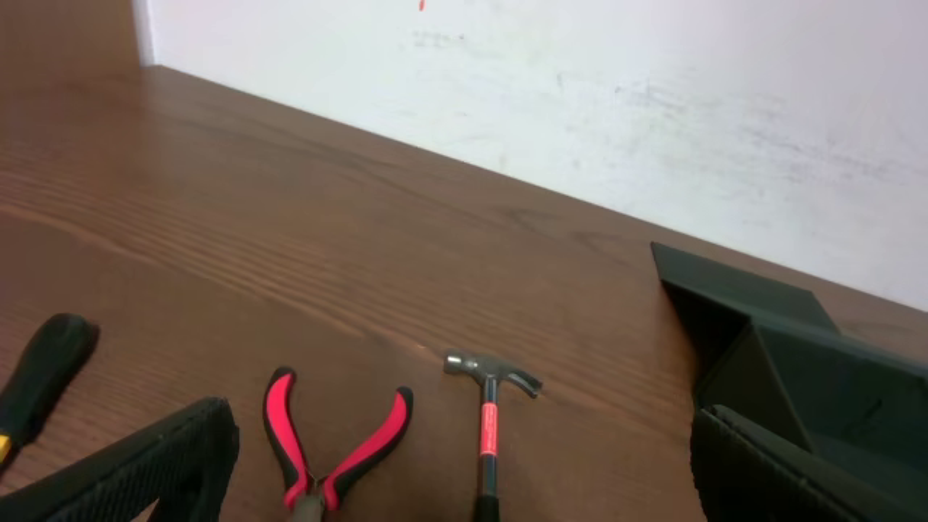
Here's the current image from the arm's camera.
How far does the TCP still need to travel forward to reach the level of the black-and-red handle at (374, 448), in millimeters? 112 mm.
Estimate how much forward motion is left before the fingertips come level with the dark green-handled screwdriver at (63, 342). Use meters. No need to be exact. 0.14 m.
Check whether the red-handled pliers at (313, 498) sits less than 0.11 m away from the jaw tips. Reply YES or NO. NO.
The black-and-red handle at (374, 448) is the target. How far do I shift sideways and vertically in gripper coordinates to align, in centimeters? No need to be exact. Left by 5 cm / down by 13 cm.
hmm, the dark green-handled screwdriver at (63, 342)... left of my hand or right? Left.
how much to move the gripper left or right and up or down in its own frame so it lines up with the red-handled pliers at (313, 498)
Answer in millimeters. Left by 74 mm / down by 131 mm.
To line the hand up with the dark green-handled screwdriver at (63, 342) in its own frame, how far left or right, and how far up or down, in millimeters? Left by 218 mm / down by 78 mm.
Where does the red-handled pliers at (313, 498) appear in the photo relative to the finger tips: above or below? Below.
